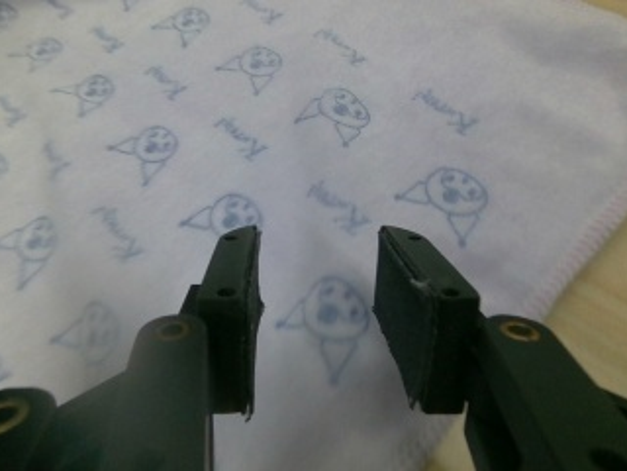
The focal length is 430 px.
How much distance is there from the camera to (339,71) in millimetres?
181

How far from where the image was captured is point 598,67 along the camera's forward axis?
16.8cm

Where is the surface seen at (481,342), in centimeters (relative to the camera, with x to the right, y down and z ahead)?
(2.6, 1.7, 7.0)

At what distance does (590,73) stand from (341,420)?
15.9 centimetres

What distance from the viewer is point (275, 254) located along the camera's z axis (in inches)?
5.26

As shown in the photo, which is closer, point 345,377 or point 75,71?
point 345,377

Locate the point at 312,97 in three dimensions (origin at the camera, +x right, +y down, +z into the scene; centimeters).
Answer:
(-0.1, -5.7, 17.5)

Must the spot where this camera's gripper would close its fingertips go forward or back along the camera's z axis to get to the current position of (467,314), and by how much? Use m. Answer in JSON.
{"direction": "back", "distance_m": 0.041}

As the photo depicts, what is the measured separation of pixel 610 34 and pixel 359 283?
0.148 metres

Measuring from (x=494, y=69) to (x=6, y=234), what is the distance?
202 mm

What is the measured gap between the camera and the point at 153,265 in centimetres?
13.9

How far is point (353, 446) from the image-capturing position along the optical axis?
0.092m

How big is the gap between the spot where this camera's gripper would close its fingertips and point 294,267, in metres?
0.015

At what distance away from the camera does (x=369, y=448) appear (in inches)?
3.59

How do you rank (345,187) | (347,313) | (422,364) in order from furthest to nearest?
(345,187) > (347,313) > (422,364)

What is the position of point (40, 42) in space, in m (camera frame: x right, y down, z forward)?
(-0.148, -0.105, 0.219)

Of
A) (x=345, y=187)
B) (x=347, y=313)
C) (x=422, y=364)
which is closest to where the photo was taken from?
(x=422, y=364)

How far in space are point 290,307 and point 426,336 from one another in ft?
0.158

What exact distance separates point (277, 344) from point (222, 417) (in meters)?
0.021

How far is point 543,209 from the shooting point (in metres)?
0.142

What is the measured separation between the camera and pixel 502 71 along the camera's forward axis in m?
0.173

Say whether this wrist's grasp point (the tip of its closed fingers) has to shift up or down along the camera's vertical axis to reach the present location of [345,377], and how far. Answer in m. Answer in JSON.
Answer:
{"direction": "down", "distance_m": 0.026}

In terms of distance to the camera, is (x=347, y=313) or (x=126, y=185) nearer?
(x=347, y=313)

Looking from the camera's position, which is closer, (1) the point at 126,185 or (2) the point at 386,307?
(2) the point at 386,307

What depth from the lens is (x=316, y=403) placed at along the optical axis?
96 millimetres

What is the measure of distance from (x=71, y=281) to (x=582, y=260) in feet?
0.548

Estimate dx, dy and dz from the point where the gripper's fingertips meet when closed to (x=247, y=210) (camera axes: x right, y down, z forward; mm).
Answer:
(-23, -15, 36)
